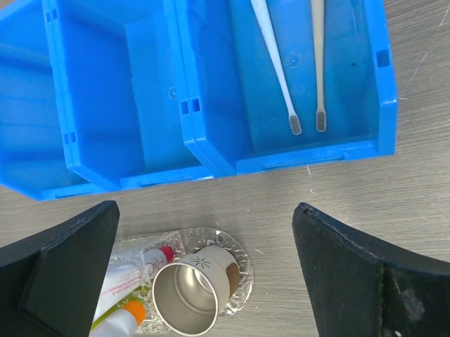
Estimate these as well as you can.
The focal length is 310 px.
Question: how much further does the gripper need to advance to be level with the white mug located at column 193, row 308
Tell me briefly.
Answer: Still 23 millimeters.

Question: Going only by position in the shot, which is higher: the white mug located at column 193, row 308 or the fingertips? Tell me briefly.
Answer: In the shot, the fingertips appear higher than the white mug located at column 193, row 308.

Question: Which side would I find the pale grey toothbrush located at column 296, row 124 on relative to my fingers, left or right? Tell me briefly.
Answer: The pale grey toothbrush located at column 296, row 124? right.

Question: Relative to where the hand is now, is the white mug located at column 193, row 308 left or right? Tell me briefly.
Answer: Confirmed: left.

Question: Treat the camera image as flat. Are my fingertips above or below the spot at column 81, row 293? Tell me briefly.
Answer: The fingertips appear above the spot at column 81, row 293 in the camera image.

